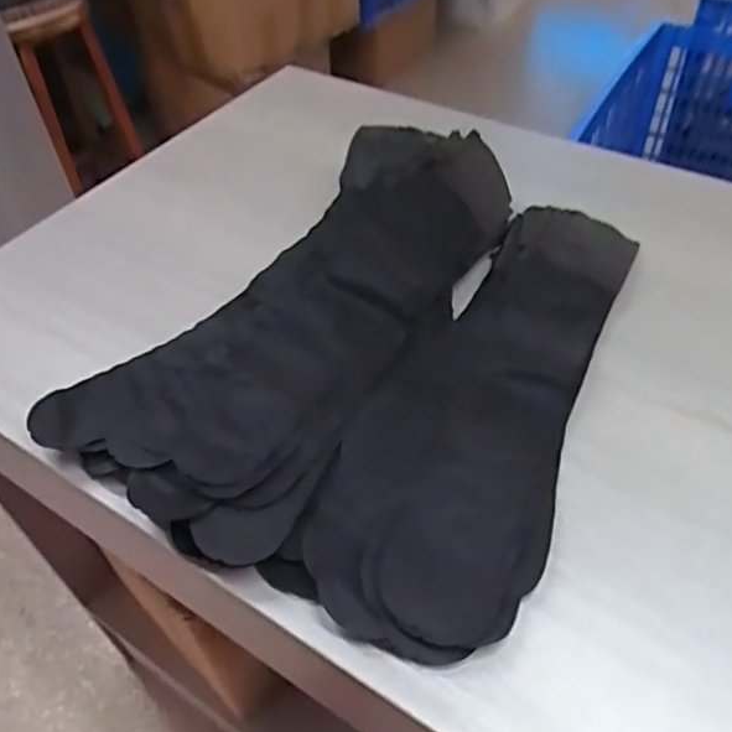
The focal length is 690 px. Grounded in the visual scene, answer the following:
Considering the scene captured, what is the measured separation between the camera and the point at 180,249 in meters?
0.654

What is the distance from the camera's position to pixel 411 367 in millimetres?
511

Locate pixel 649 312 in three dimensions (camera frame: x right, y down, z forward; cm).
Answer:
(23.2, -4.4, 56.6)

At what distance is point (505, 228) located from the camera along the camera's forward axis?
63.9 centimetres

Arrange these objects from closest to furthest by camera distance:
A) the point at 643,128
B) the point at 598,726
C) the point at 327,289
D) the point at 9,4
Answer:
the point at 598,726 → the point at 327,289 → the point at 9,4 → the point at 643,128

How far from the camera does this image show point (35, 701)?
3.556ft

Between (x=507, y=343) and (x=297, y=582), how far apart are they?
23.6 cm

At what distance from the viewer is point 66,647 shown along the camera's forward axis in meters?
1.130

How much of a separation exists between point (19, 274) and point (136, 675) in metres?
0.731

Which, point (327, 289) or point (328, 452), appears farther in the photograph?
point (327, 289)

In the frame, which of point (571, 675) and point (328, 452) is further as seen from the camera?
point (328, 452)

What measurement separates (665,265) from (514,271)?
0.135 m

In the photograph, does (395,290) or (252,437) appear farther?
(395,290)

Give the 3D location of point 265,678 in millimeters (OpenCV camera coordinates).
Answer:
(-112, 349, 776)

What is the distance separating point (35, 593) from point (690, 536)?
1097mm

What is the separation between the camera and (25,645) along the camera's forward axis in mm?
1143

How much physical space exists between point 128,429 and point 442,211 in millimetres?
308

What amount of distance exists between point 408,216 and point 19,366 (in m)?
0.336

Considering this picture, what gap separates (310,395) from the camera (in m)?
0.490

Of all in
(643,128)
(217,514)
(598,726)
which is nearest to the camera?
(598,726)

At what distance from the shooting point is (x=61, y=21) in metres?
1.418

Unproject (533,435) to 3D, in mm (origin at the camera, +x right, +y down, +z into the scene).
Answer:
(116, 48, 479)

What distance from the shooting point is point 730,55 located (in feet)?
5.463
